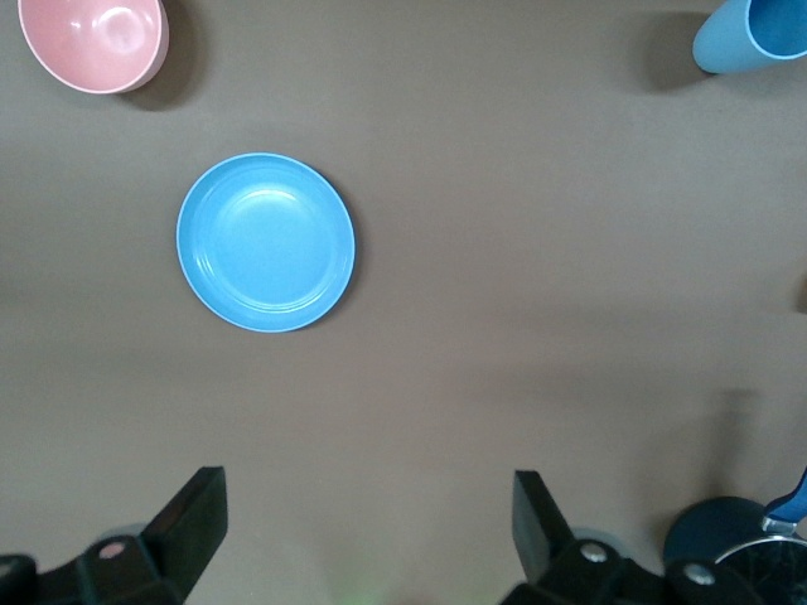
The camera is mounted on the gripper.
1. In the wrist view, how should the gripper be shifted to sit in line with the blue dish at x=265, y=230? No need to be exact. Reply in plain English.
Slide 145 mm left and 98 mm up.
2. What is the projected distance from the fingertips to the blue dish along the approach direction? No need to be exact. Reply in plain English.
About 403 mm, forward only.
